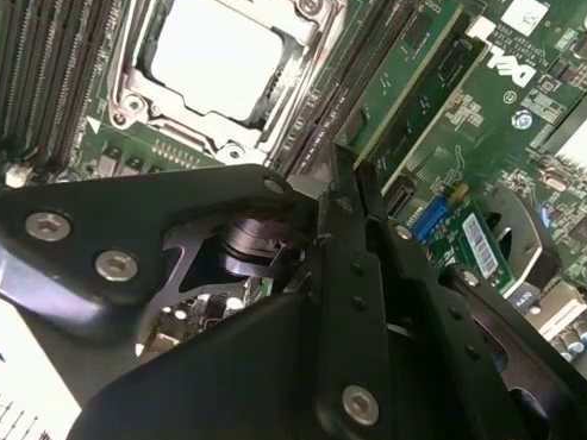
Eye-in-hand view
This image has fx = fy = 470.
The range from the camera to the silver socket at pixel (x=222, y=45) is 178 mm.
The estimated distance from point (x=449, y=177) to the silver socket at pixel (x=222, y=45) is 111 mm.
Depth-wise, of point (x=449, y=177) and point (x=350, y=272), the nearer is point (x=350, y=272).
Measured in 3D, the distance from point (x=520, y=162) to point (x=256, y=400) is 174 mm.
Going straight from point (x=266, y=240) to point (x=350, y=272) covers 30 mm.
Looking through the camera, point (x=266, y=240) is about 118 mm away.
For point (x=520, y=162) versus point (x=323, y=297), the deeper object is point (x=520, y=162).
Judging by eye, point (x=256, y=400) is 69 mm from the camera.
